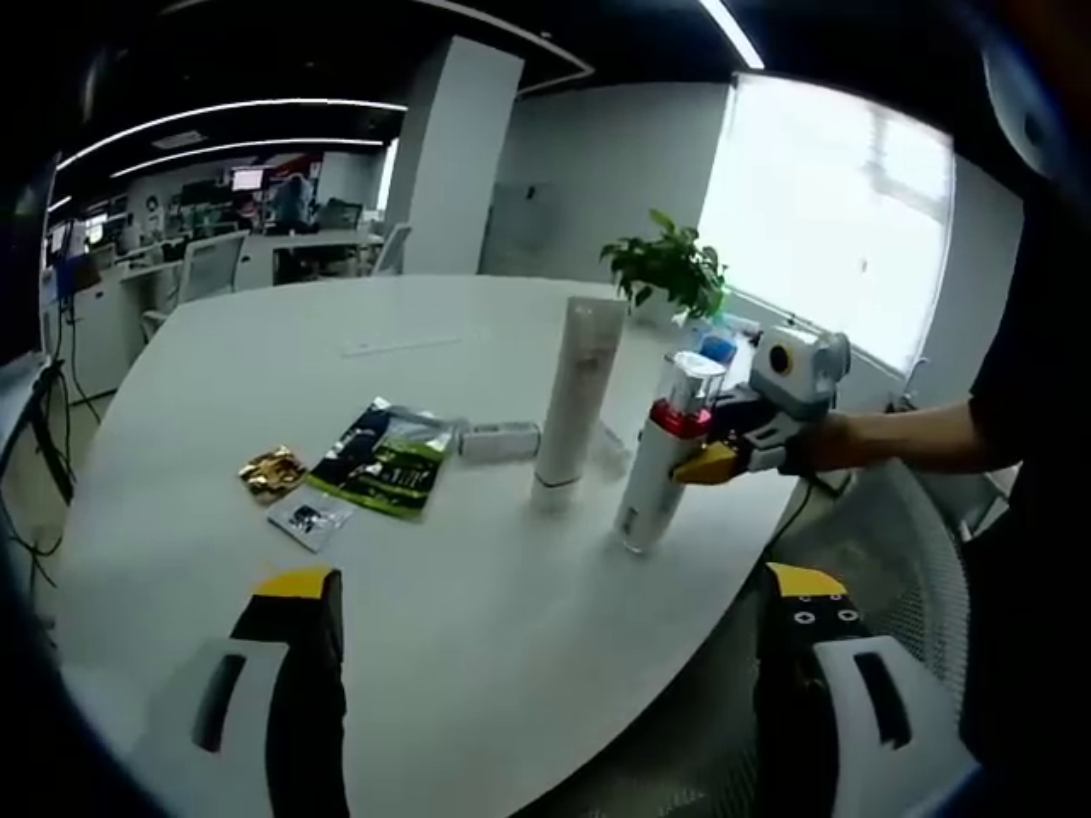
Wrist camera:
Tell me the distance from the camera to the gold packet. In centimetres, please. Just the number. 26.0
What distance separates the tall white tube near (x=592, y=319) from the camera in centimetres? Just the number. 23.4
Edge to edge, how wide is the tall white tube near (x=592, y=319) in centimetres? Just the number. 3.7
